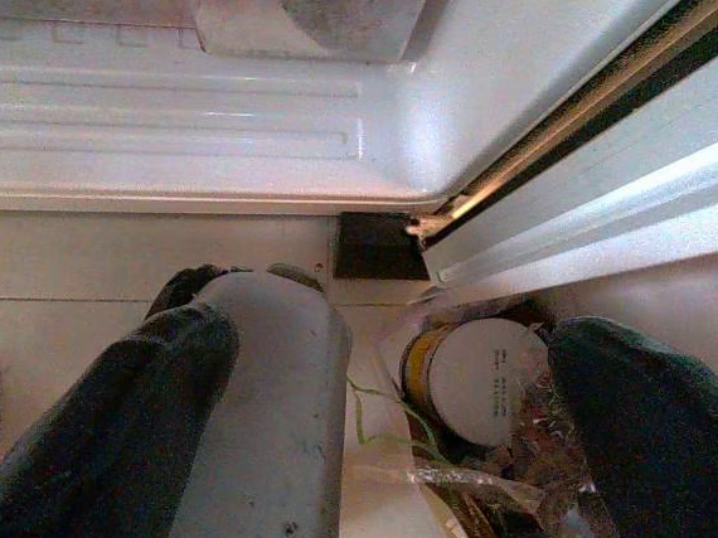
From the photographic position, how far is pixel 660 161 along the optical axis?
161 mm

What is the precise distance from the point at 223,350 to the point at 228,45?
0.35 meters

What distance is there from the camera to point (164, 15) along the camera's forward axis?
1.254ft

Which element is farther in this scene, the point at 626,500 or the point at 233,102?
the point at 233,102

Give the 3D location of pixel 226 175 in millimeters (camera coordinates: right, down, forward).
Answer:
(-100, -70, 382)

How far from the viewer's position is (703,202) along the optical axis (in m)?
0.14

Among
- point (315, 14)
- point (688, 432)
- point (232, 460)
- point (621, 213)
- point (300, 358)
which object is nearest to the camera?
point (688, 432)

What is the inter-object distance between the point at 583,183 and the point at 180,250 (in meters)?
0.40

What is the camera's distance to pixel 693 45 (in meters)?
0.16

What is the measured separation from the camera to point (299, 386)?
120 millimetres

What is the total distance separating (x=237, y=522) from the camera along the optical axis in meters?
0.09

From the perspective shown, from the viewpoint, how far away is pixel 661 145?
160 millimetres

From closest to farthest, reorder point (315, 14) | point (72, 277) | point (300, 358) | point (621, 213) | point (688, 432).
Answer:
point (688, 432), point (300, 358), point (621, 213), point (315, 14), point (72, 277)

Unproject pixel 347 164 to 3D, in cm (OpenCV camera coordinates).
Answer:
(-1.0, -8.2, 40.2)

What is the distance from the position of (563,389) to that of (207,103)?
0.37 m

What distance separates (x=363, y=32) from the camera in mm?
379

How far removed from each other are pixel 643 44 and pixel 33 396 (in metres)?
0.56

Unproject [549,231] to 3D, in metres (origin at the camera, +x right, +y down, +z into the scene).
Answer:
(0.084, -0.017, 0.227)

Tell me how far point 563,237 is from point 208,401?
0.566 ft

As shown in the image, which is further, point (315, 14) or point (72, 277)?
point (72, 277)

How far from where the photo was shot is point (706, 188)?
14.4 centimetres

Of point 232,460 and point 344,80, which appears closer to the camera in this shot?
point 232,460
